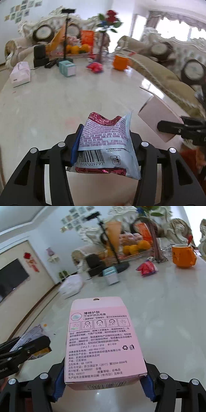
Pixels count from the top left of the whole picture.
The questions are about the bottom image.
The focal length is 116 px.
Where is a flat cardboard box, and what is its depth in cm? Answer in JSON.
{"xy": [102, 343], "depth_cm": 9.1}
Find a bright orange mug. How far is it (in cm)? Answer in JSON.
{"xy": [183, 256], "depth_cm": 27.6}
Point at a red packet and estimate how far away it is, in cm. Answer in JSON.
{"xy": [147, 268], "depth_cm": 35.7}
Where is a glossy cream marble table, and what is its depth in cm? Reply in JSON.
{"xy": [186, 320], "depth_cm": 17.4}
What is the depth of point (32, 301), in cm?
266.1
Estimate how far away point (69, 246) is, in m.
2.624
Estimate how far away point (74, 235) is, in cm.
235.5
